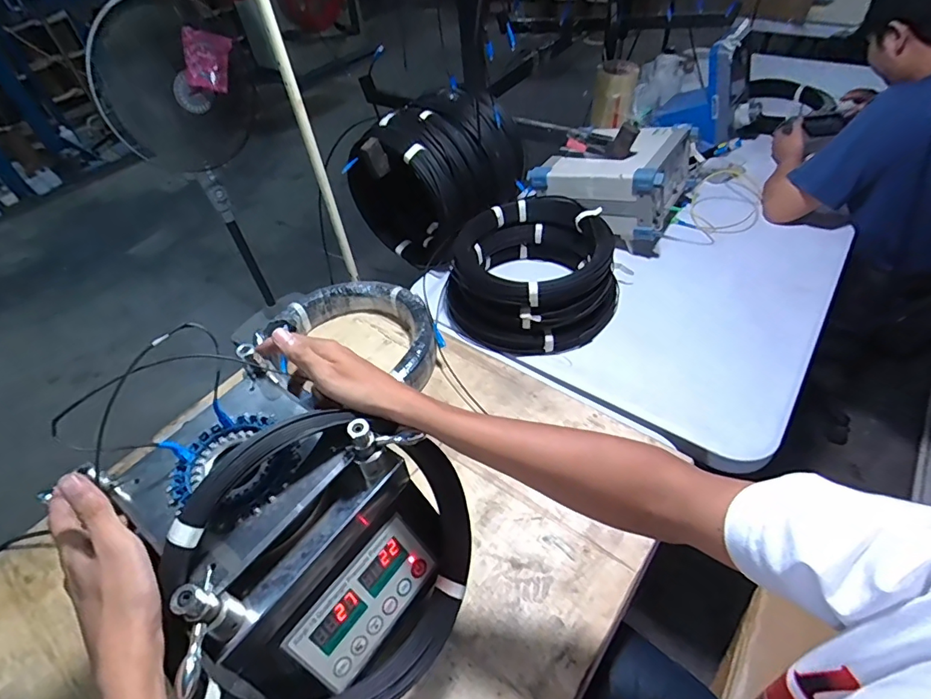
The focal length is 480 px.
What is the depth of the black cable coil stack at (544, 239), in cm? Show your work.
Endpoints: (446, 283), (618, 284)
Physical span ≈ 33.7 cm
Span in the image = √((618 - 446)² + (284 - 283)²) = 172 px
Depth = focal length · physical span / span in the image = 480 · 33.7 / 172 = 94.0 cm
